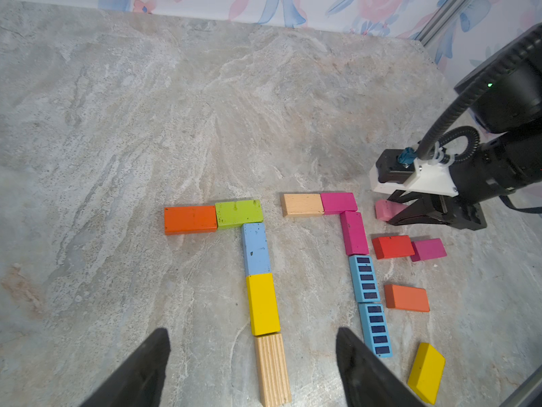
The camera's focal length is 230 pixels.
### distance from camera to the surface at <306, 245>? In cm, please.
32.4cm.

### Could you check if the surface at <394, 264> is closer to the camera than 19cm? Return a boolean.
False

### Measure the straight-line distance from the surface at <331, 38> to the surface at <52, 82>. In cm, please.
55.0cm.

